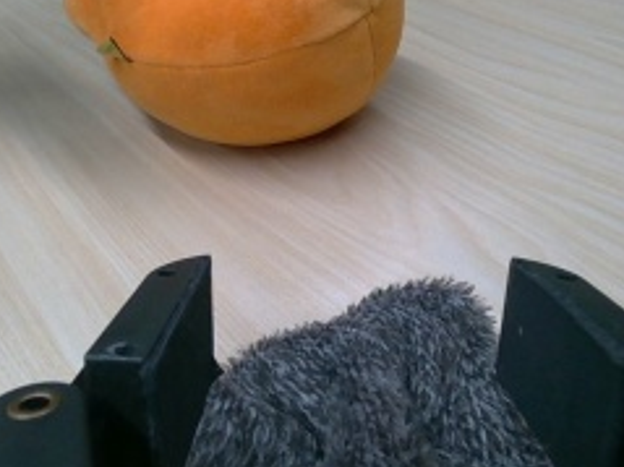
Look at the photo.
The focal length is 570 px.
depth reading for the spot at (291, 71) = 0.23 meters
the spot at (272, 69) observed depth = 0.22 meters
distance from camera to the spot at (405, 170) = 0.25 meters
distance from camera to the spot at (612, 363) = 0.07 meters
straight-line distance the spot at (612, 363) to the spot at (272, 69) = 0.18 meters
